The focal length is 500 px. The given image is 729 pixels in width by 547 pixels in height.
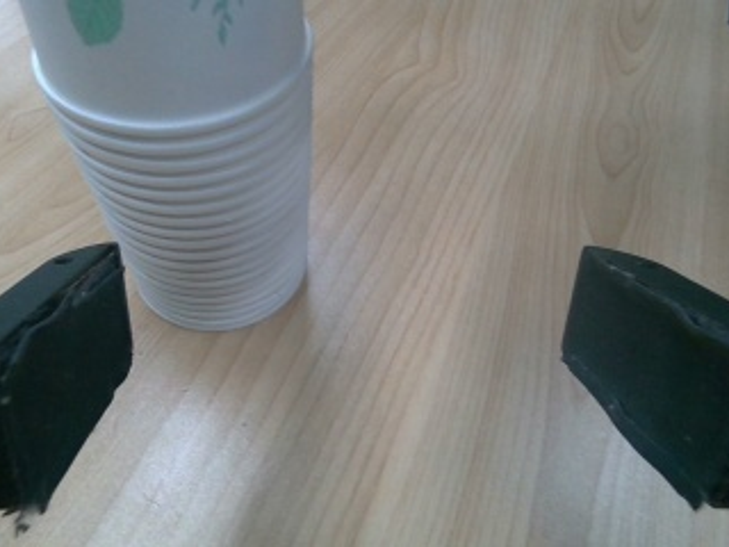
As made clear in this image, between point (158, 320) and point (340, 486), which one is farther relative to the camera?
point (158, 320)

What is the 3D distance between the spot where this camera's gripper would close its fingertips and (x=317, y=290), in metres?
0.097

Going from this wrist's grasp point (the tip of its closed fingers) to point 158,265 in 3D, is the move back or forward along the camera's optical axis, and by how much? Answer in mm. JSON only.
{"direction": "forward", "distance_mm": 46}

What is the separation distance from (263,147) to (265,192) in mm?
17

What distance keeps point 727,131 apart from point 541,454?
236mm

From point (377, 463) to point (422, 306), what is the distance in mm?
66

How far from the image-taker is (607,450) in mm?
180

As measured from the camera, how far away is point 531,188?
0.253m

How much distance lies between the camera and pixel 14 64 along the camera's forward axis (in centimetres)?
26.5

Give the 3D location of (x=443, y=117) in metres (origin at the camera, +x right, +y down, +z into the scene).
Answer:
(0.042, -0.086, 0.277)

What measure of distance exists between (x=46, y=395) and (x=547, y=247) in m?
0.211

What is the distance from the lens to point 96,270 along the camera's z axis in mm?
81

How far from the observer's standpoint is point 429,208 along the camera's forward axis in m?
0.236

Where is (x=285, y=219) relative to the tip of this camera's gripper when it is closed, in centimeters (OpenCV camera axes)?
(-2.0, -1.3, 5.0)

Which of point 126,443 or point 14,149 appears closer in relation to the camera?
point 126,443

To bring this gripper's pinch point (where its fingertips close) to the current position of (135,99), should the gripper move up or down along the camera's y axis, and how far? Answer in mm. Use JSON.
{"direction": "up", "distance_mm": 33}

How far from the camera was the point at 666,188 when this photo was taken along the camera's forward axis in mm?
264

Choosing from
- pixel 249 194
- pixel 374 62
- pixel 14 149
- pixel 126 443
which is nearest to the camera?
pixel 249 194

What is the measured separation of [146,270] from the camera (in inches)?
6.29

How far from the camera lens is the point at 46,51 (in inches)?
3.97

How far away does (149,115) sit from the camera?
0.106m

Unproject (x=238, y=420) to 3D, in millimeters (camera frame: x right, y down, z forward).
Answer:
(-44, 51, 169)

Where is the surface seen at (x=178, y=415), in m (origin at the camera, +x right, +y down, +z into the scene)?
(-0.065, 0.050, 0.167)

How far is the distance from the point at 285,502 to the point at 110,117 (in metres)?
0.124

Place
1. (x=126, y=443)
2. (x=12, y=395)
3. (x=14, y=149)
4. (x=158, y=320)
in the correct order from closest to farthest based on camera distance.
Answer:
1. (x=12, y=395)
2. (x=126, y=443)
3. (x=158, y=320)
4. (x=14, y=149)

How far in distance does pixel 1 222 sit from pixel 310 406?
0.160 m

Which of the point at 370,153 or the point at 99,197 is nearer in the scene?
the point at 99,197
